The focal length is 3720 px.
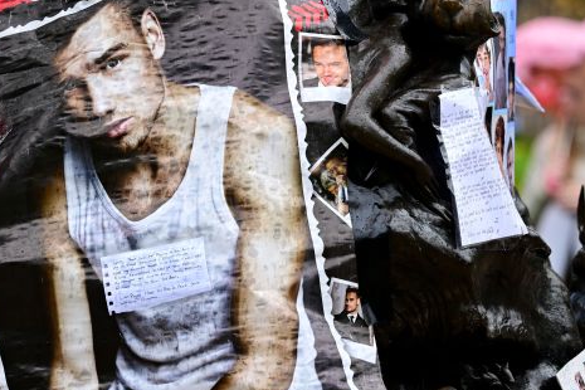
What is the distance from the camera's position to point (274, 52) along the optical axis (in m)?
7.96

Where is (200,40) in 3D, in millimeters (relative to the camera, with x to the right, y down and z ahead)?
(-197, -330, 7966)

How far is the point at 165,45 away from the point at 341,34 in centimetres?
41

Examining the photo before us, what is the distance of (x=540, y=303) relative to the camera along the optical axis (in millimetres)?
8503

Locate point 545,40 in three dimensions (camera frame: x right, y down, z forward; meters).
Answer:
(1.04, -0.64, 15.37)

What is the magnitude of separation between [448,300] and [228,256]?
0.62m

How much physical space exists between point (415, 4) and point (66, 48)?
771 millimetres

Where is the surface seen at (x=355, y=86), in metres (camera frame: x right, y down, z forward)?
(0.14, -0.23, 8.02)

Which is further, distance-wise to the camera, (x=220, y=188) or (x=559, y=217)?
(x=559, y=217)

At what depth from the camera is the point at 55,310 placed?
7590mm

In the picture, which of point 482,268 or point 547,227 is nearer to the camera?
point 482,268

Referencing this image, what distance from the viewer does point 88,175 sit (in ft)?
25.4

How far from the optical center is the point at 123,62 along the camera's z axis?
26.0ft

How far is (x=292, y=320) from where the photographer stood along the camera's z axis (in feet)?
24.9

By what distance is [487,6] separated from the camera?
8.00 meters

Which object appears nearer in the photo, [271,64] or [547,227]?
[271,64]

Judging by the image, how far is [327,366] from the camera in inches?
297

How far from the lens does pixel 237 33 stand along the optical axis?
797cm

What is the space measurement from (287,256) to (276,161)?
0.75 ft

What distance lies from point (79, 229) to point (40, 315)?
0.65 feet

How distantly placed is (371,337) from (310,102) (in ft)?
1.73
